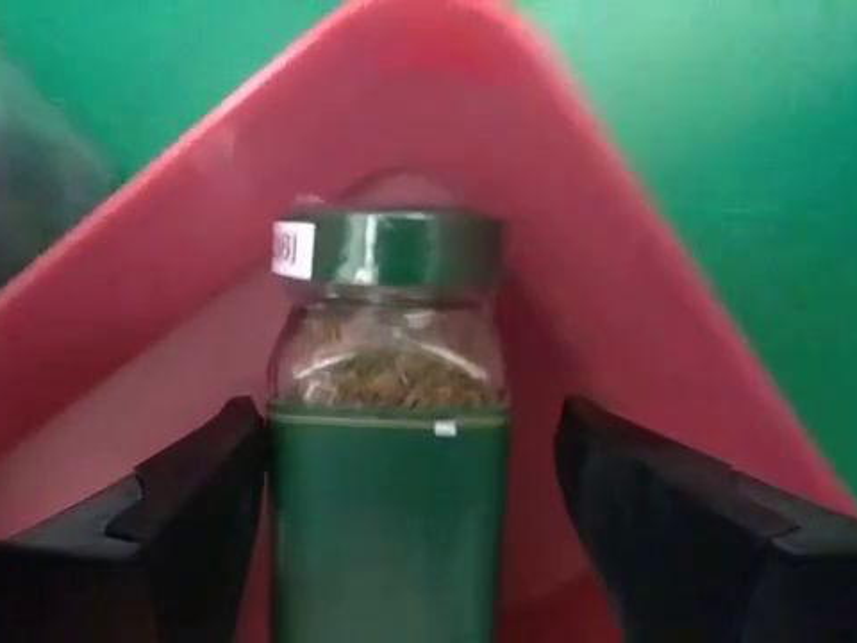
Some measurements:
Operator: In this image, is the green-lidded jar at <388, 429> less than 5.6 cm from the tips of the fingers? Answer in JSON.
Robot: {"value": true}
